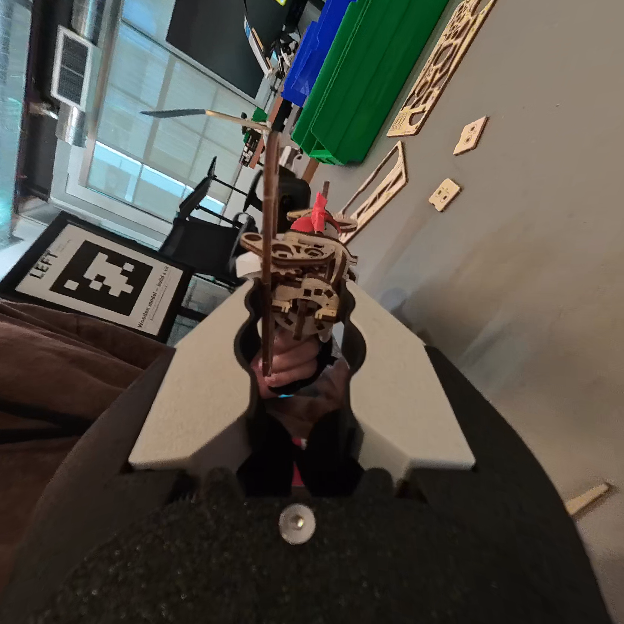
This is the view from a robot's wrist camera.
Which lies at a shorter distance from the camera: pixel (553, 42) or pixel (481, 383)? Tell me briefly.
Pixel (481, 383) is the nearer one.
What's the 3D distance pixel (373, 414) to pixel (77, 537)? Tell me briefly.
Close to 6.1 centimeters.
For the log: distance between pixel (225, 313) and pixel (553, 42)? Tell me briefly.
roughly 33.1 centimeters
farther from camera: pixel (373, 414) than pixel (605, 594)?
No.
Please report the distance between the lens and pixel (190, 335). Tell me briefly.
It's roughly 9.8 centimeters from the lens.
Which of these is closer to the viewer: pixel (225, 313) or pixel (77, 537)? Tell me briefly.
Closer: pixel (77, 537)
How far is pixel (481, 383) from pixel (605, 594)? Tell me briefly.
roughly 9.9 centimeters
